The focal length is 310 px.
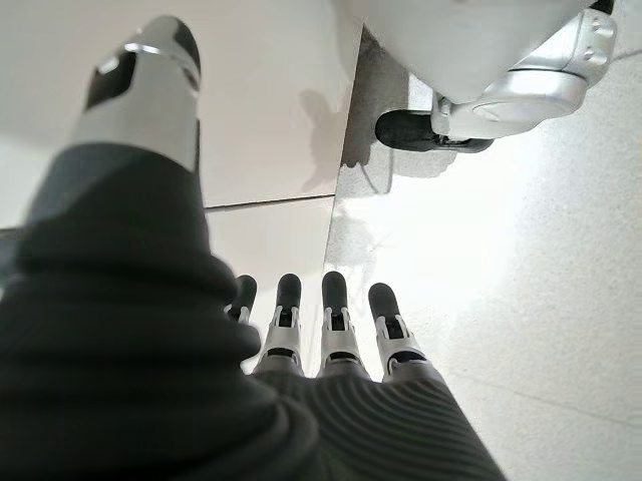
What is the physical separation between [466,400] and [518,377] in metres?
0.099

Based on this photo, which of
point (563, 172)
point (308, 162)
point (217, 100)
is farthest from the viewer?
point (563, 172)

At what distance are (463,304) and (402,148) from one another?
0.998ft

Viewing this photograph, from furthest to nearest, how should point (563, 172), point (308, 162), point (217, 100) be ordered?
point (563, 172) → point (308, 162) → point (217, 100)

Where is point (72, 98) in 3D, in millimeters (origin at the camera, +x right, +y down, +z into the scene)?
(-81, -44, 114)

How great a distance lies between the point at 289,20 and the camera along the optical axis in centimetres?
25.6

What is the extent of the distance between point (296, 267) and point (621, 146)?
20.41 inches

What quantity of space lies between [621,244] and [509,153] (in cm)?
21.3

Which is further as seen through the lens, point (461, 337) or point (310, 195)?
point (461, 337)

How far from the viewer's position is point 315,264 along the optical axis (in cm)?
51.2

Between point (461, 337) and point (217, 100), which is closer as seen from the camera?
point (217, 100)

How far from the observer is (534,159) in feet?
1.705

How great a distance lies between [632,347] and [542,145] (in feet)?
1.154

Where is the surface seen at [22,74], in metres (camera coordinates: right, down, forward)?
(-0.085, -0.045, 0.098)

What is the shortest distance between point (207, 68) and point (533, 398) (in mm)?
718

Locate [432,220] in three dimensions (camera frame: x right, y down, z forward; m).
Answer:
(0.243, -0.002, 0.581)

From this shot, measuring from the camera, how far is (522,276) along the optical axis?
1.791 feet

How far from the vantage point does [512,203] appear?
53.7 cm

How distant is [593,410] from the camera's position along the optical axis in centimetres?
53.8

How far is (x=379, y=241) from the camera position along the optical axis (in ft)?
2.024

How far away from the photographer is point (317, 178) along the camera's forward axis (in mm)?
423

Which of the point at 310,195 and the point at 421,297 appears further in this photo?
the point at 421,297

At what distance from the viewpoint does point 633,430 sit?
52.3 centimetres
